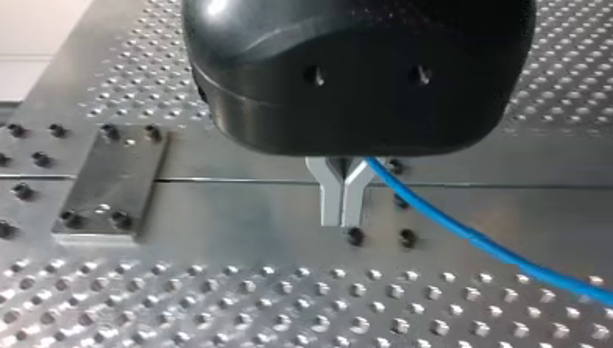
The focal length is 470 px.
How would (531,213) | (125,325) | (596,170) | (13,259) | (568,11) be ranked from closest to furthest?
(125,325) < (13,259) < (531,213) < (596,170) < (568,11)

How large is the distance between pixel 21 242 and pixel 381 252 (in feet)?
0.69

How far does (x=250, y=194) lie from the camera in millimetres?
305

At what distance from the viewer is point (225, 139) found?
0.34m

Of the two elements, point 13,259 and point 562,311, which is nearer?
point 562,311

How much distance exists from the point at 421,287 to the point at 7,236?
243 millimetres

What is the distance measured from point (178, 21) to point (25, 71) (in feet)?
4.54

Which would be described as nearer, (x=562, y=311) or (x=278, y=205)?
(x=562, y=311)

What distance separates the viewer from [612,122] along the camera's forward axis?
354 mm

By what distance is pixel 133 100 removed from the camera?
1.230 ft

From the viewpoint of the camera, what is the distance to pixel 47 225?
0.941 feet

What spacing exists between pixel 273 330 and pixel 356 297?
47mm

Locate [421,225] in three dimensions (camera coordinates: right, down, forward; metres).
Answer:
(0.070, 0.031, 0.286)

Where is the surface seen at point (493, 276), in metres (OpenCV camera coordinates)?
(0.103, 0.057, 0.260)

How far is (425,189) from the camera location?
307 millimetres

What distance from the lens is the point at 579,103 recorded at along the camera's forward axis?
0.37 m

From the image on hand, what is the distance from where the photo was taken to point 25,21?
151.9 cm

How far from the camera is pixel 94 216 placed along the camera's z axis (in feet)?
0.94

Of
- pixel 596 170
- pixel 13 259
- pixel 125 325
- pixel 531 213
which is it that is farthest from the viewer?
pixel 596 170

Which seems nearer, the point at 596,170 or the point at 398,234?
the point at 398,234

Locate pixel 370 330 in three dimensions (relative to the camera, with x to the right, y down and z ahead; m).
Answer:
(0.033, 0.079, 0.239)

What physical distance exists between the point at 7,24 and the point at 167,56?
1.43m

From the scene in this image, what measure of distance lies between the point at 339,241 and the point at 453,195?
0.08 m
